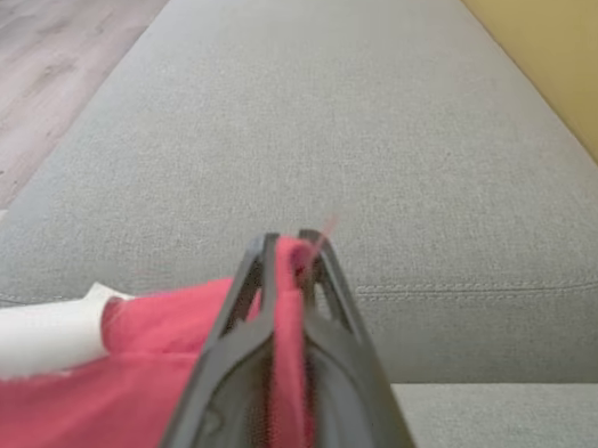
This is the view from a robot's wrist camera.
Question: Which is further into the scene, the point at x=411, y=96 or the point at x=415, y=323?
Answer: It would be the point at x=411, y=96.

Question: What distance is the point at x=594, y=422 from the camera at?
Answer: About 0.276 m.

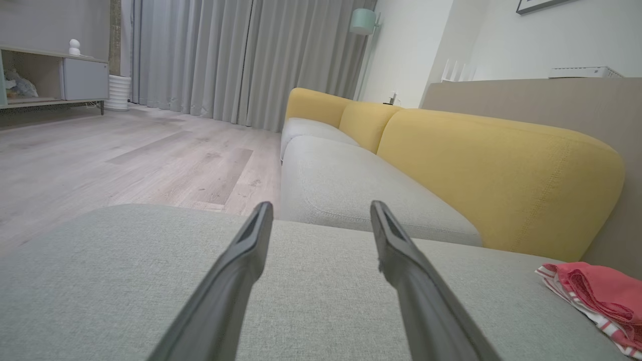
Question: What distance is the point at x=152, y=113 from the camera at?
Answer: About 2.827 m.

